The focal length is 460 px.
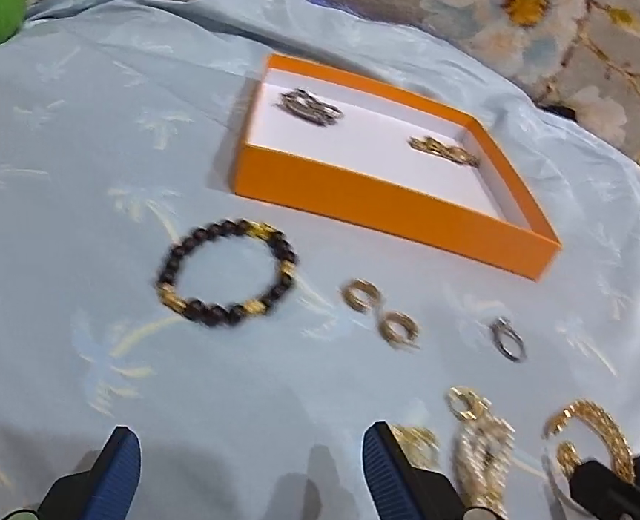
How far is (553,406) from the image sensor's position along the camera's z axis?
0.649 ft

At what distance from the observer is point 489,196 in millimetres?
356

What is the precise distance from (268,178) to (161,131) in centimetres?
9.3

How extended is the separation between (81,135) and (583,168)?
516 mm

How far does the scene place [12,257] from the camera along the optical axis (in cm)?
15.9

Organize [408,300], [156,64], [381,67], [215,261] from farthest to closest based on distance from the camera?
1. [381,67]
2. [156,64]
3. [408,300]
4. [215,261]

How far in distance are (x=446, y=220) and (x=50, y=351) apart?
0.21 m

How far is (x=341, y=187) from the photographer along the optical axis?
24.0 cm

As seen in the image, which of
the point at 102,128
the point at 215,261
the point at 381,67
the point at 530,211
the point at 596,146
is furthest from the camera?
the point at 596,146

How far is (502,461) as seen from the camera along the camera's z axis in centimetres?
15.3

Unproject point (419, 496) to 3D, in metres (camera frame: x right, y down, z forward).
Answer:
(0.022, 0.048, 0.084)

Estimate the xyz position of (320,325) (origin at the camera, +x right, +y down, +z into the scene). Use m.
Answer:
(0.000, 0.027, 0.188)

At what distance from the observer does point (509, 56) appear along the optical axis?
1.772 ft

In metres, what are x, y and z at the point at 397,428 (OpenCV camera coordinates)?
(0.030, 0.061, 0.158)

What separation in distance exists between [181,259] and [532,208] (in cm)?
24.7

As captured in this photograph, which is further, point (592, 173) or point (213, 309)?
point (592, 173)

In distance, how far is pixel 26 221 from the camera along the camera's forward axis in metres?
0.18

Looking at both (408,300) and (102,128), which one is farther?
(102,128)

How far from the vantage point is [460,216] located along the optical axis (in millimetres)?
251

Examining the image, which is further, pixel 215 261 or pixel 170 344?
pixel 215 261

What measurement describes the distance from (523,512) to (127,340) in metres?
0.17

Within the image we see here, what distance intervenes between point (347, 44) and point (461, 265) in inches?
12.45

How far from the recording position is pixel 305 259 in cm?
21.9
